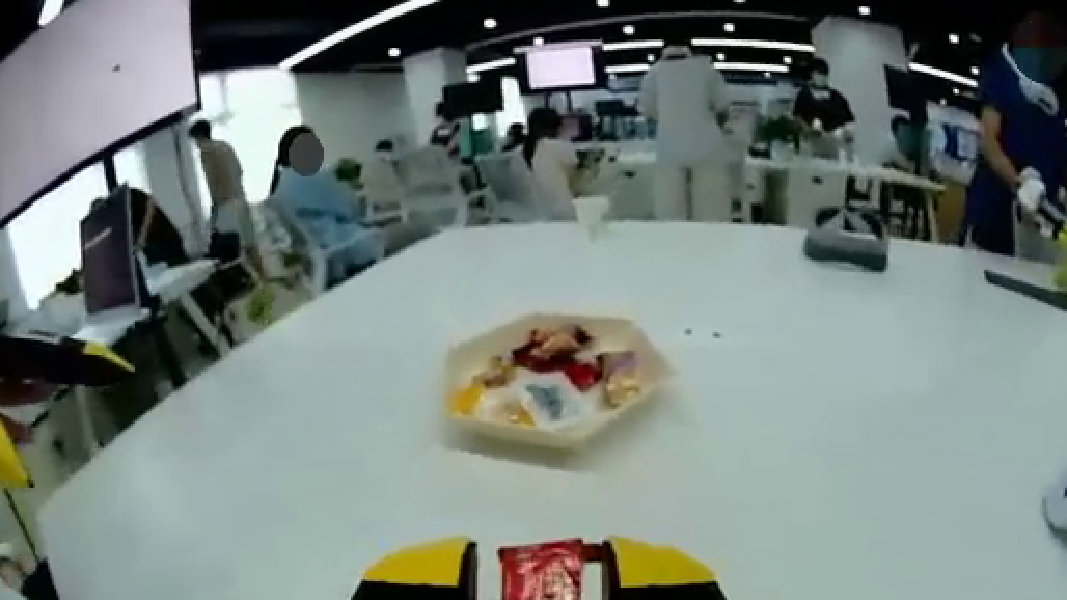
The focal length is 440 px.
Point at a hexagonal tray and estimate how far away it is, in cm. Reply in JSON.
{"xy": [613, 333], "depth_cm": 46.0}
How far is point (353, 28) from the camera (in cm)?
355.0
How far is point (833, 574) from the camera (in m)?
0.19
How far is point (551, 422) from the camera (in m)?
0.34
